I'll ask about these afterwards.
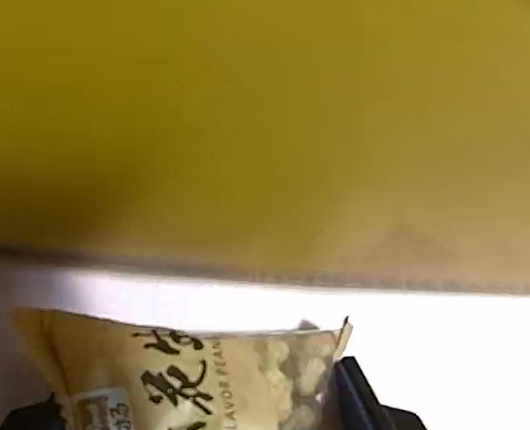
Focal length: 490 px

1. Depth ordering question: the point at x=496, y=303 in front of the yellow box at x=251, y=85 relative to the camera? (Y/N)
N.
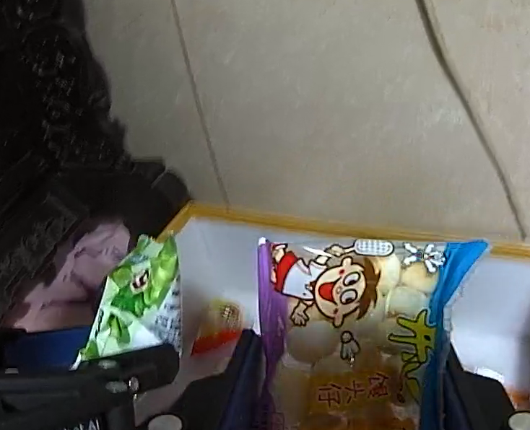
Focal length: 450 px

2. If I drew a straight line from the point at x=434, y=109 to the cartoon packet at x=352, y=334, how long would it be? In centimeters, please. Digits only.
36
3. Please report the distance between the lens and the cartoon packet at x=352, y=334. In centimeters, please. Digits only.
10
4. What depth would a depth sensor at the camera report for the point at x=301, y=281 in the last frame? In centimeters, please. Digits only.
11
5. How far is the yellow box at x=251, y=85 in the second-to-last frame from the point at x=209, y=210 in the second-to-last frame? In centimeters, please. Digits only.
4
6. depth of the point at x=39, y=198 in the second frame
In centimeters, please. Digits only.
54
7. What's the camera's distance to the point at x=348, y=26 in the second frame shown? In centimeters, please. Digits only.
39
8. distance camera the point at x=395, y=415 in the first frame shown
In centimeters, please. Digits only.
9
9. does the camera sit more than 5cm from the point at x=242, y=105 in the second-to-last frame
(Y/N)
Y.
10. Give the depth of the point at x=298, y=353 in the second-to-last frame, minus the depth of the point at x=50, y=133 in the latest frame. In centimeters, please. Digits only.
-41
